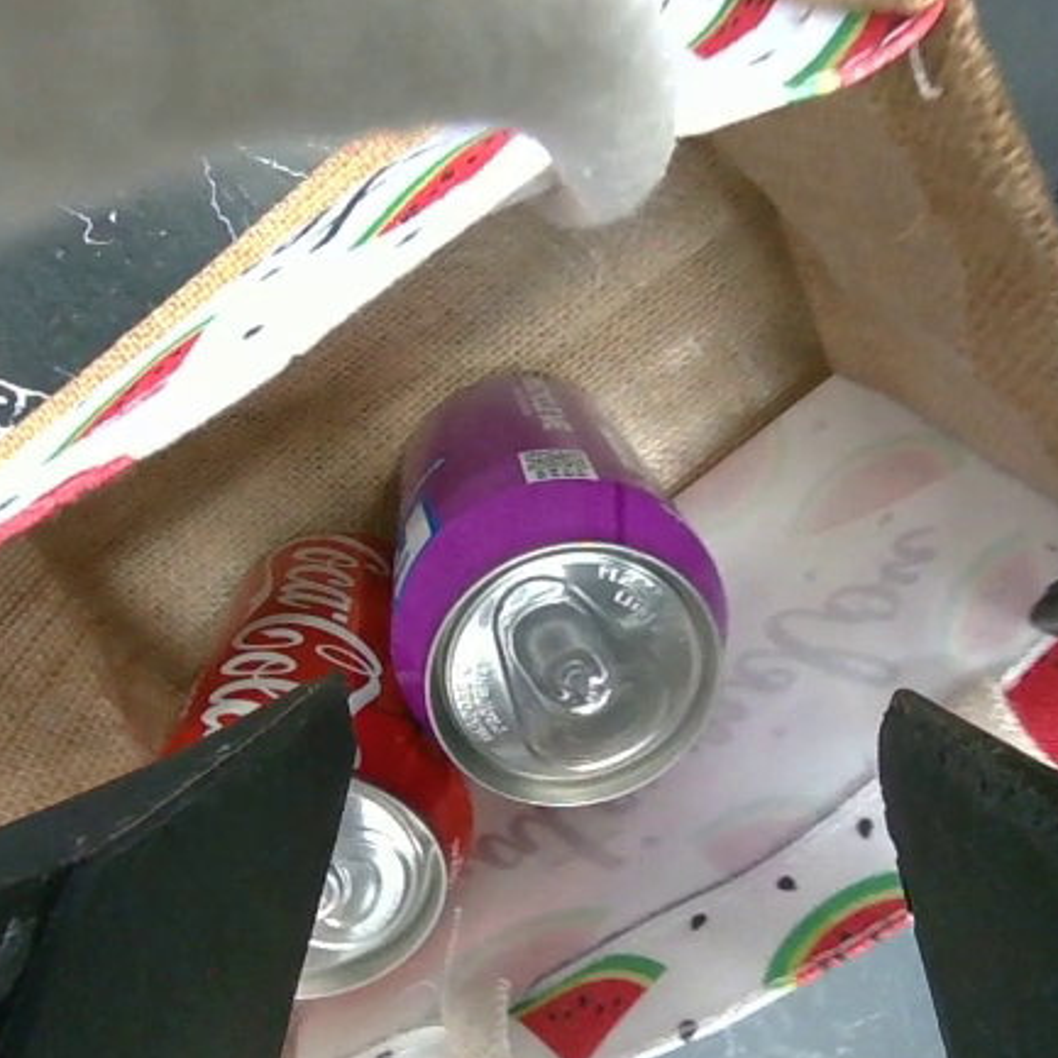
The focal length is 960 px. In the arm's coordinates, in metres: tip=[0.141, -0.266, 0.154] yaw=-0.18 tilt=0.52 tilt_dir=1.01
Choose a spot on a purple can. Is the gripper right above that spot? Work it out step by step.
Purple can: at (560, 602)
Going straight down, the gripper lands at: (588, 644)
Error right in the image ≈ -0.005 m
Error up in the image ≈ 0.008 m
Image right, in the arm's axes = (cos(yaw), sin(yaw)) = (cos(-0.18), sin(-0.18)) = (0.984, -0.179)
Image up, in the arm's axes = (-sin(yaw), cos(yaw)) = (0.179, 0.984)
Move = error right · image right + error up · image up = -0.005 · (0.984, -0.179) + 0.008 · (0.179, 0.984) = (-0.003, 0.009) m
Target = tip + move = (0.141, -0.266) + (-0.003, 0.009) = (0.138, -0.257) m
Length of the move = √((-0.003)² + 0.009²) = 0.009 m
Lined up (within 0.02 m)? 0.009 < 0.02, so yes
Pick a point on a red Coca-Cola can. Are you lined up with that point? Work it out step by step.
Red Coca-Cola can: at (411, 763)
Going straight down, the gripper lands at: (588, 644)
Error right in the image ≈ -0.033 m
Error up in the image ≈ -0.025 m
Image right, in the arm's axes = (cos(yaw), sin(yaw)) = (cos(-0.18), sin(-0.18)) = (0.984, -0.179)
Image up, in the arm's axes = (-sin(yaw), cos(yaw)) = (0.179, 0.984)
Move = error right · image right + error up · image up = -0.033 · (0.984, -0.179) + (-0.025) · (0.179, 0.984) = (-0.037, -0.019) m
Target = tip + move = (0.141, -0.266) + (-0.037, -0.019) = (0.104, -0.285) m
Length of the move = √((-0.037)² + (-0.019)²) = 0.042 m
Lined up (within 0.02 m)? 0.042 ≥ 0.02, so no
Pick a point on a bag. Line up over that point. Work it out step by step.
Bag: at (934, 309)
Going straight down, the gripper lands at: (588, 644)
Error right in the image ≈ 0.071 m
Error up in the image ≈ 0.053 m
Image right, in the arm's axes = (cos(yaw), sin(yaw)) = (cos(-0.18), sin(-0.18)) = (0.984, -0.179)
Image up, in the arm's axes = (-sin(yaw), cos(yaw)) = (0.179, 0.984)
Move = error right · image right + error up · image up = 0.071 · (0.984, -0.179) + 0.053 · (0.179, 0.984) = (0.079, 0.039) m
Target = tip + move = (0.141, -0.266) + (0.079, 0.039) = (0.220, -0.227) m
Length of the move = √(0.079² + 0.039²) = 0.088 m
Lined up to begin with (within 0.02 m)? 0.088 ≥ 0.02, so no
